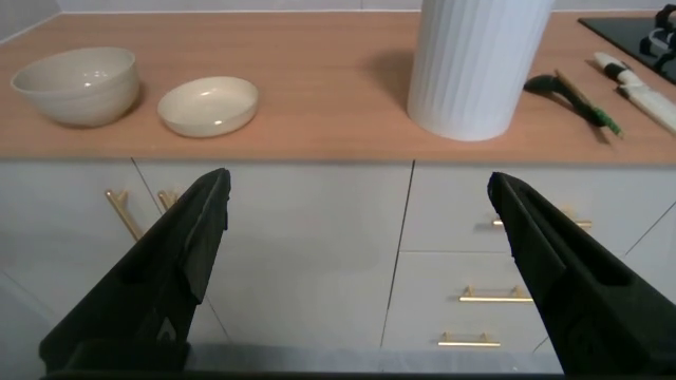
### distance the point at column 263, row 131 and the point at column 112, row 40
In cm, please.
51.1 centimeters.

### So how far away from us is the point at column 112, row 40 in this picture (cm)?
69.3 centimeters.

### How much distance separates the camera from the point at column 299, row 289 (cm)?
65.2 centimeters.

